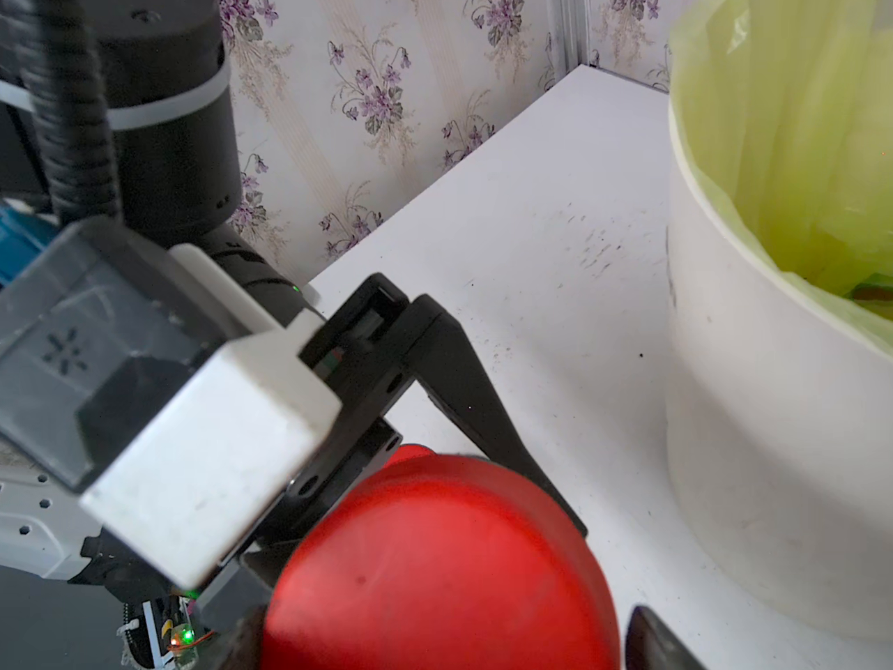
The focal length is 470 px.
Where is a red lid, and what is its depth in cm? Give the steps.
Pixel: (440, 648)
Edges: (265, 620), (615, 620)
Size in pixels = 615 - 265 = 350 px
Real size: about 6.4 cm
Depth = focal length * real size / size in pixels = 470 * 6.4 / 350 = 8.6 cm
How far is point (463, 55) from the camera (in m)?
0.67
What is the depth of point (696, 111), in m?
0.18
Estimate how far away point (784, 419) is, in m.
0.16
